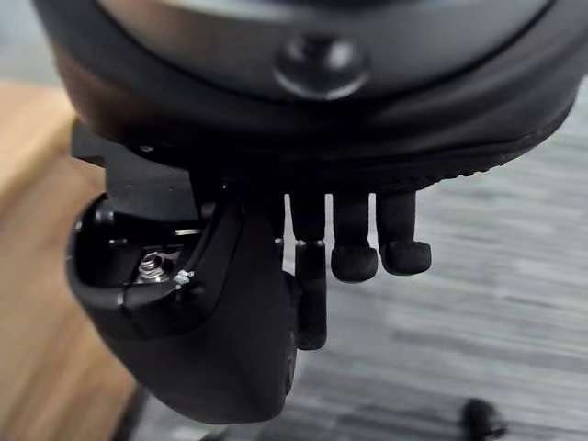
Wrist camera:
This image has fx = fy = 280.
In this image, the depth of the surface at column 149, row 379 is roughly 0.069 metres.
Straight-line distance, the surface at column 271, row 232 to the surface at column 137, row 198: 0.035 metres.
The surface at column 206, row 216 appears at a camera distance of 0.063 metres.
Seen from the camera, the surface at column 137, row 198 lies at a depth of 0.062 metres.
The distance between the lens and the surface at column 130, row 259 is 0.061 metres.
